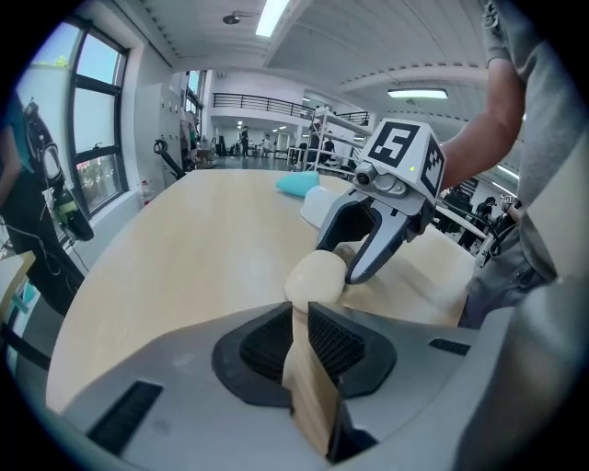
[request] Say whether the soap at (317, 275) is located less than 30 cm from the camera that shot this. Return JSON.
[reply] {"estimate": true}
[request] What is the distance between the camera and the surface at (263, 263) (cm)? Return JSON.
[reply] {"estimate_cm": 18.8}
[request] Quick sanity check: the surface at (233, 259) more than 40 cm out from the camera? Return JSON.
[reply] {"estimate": false}
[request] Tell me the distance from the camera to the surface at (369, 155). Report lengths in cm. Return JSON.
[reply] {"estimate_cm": 14.8}
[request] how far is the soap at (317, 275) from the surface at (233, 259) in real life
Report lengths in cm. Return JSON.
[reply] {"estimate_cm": 11.7}
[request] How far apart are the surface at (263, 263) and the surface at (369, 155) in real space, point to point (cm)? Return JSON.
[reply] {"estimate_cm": 20.0}
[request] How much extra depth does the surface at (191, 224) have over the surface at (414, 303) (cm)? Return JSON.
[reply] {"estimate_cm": 7.0}
